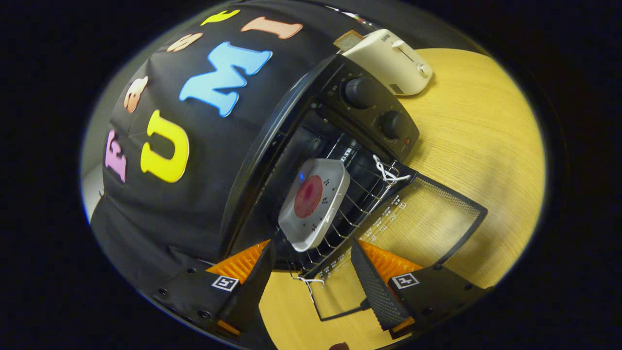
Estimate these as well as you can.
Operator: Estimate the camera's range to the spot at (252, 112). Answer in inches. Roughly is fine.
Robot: Roughly 20 inches
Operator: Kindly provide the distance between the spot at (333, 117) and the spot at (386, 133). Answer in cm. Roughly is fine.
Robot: Roughly 6 centimeters
